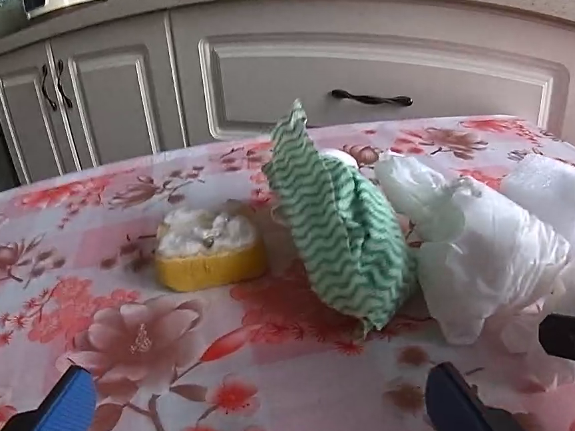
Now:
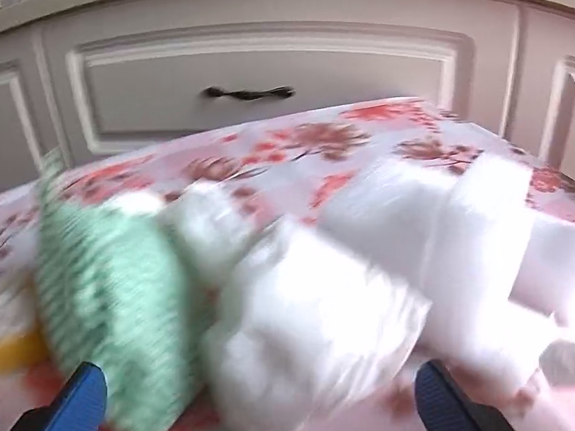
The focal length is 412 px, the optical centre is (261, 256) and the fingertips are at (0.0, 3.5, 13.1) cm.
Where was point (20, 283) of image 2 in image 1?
[230, 211]
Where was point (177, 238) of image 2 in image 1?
[381, 185]
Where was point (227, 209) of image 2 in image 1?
[424, 168]
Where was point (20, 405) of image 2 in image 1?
[233, 312]
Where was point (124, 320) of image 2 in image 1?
[375, 226]
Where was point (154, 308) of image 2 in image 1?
[390, 223]
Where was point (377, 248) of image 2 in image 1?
[542, 211]
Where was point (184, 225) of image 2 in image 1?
[388, 175]
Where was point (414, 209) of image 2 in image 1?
[571, 185]
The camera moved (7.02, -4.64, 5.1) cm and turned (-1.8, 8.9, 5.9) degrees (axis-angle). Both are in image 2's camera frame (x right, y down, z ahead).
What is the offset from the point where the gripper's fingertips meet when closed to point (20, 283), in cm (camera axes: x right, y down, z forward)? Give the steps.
Match in image 1: (230, 211)
Lens distortion: too large to triangulate
Depth by eye ~ 19.2 cm
Right of the camera ~ -12.8 cm
Down from the camera ~ 1.4 cm
From the fingertips = (right, down, depth) - fingertips = (-12.8, 1.4, 19.2) - (0.0, 3.5, 13.1) = (-12.8, -2.1, 6.1) cm
Would closing now pinch that exact spot? no
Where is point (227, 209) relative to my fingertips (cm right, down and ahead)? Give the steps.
Match in image 1: (424, 168)
Lens distortion: too large to triangulate
Depth by eye ~ 19.0 cm
Right of the camera = (x - centre x) * depth / focal length = (227 - 261) * 19.0 / 412 = -1.6 cm
Down from the camera = (y - centre y) * depth / focal length = (209 - 256) * 19.0 / 412 = -2.2 cm
From the fingertips = (right, down, depth) - fingertips = (-1.6, -2.2, 19.0) - (0.0, 3.5, 13.1) = (-1.6, -5.7, 5.9) cm
Would closing now pinch that exact spot? no
